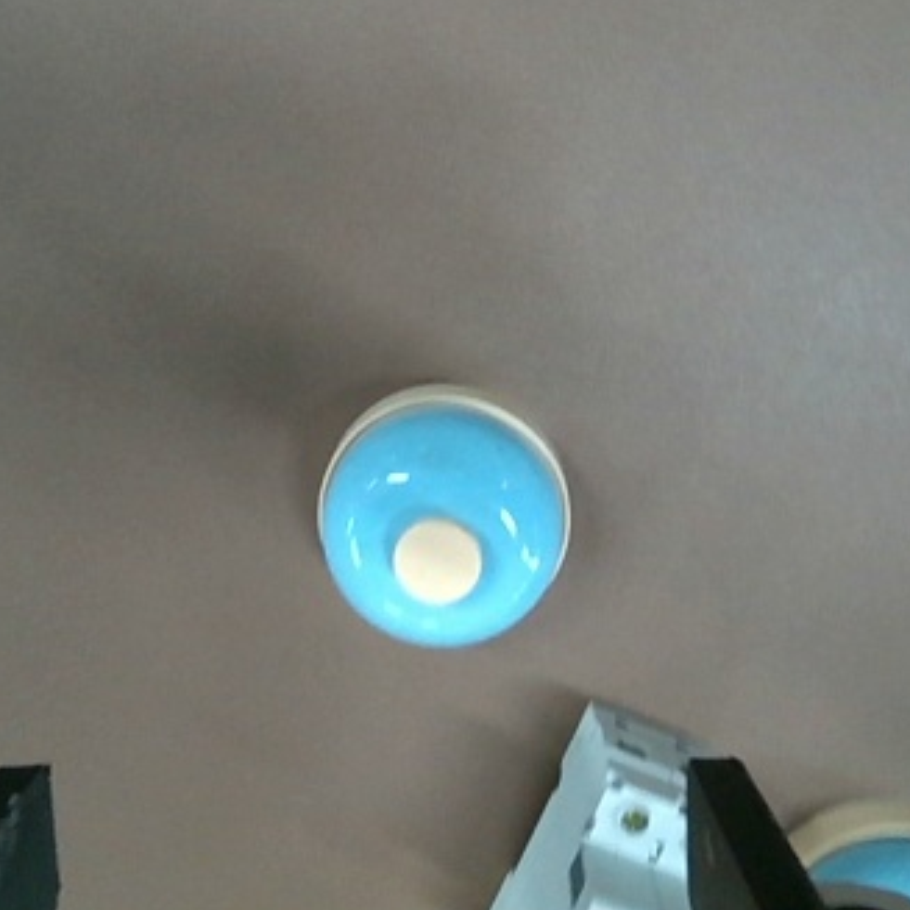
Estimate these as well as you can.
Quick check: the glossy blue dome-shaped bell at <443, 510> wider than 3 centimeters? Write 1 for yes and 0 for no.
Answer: 1
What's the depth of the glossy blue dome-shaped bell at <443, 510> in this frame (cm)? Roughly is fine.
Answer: around 24 centimeters
